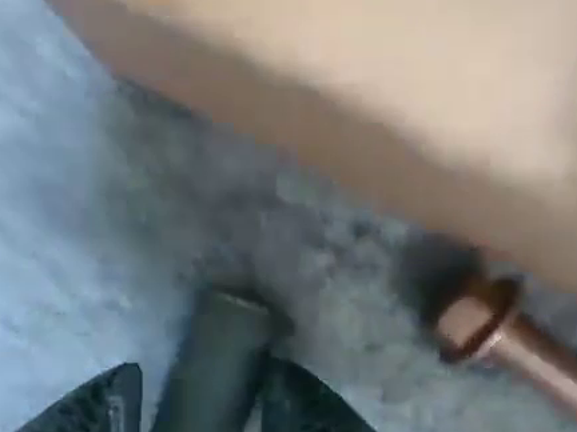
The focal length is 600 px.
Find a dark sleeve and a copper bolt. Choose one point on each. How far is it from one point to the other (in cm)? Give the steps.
Dark sleeve: pixel (215, 346), depth ≈ 12.5 cm
Copper bolt: pixel (512, 340), depth ≈ 11.8 cm
Offset in the image plane ≈ 5.8 cm
Depth offset = 12.5 − 11.8 = 0.7 cm
Total distance = √(offset in the image plane² + depth offset²) = √(5.8² + 0.7²) = 5.8 cm
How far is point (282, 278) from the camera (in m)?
0.132
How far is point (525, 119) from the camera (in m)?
0.125
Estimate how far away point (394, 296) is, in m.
0.128
